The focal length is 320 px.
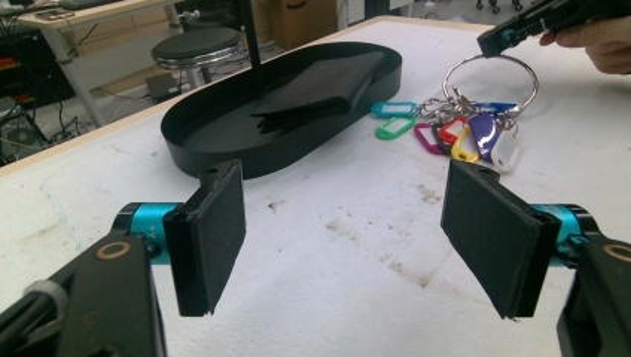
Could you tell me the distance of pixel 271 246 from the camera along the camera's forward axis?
0.21 m

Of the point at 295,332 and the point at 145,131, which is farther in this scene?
the point at 145,131

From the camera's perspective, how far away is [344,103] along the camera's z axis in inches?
10.37

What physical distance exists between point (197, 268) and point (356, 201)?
0.579 ft

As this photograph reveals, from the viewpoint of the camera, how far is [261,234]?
0.22m

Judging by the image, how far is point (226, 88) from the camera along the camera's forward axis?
1.243 ft

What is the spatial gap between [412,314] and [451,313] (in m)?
0.02

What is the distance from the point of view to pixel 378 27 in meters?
0.62

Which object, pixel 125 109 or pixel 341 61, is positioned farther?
pixel 125 109

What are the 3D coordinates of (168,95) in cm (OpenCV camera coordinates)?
(-92.0, -51.9, 201.7)

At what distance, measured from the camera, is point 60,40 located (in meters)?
1.35

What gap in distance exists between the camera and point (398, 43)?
526mm

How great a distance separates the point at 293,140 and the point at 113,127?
0.28 metres

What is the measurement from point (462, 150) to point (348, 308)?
0.17 m

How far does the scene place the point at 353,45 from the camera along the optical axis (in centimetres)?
44.1

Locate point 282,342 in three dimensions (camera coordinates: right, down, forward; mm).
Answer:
(-17, 84, 164)

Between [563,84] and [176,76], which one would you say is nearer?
[563,84]

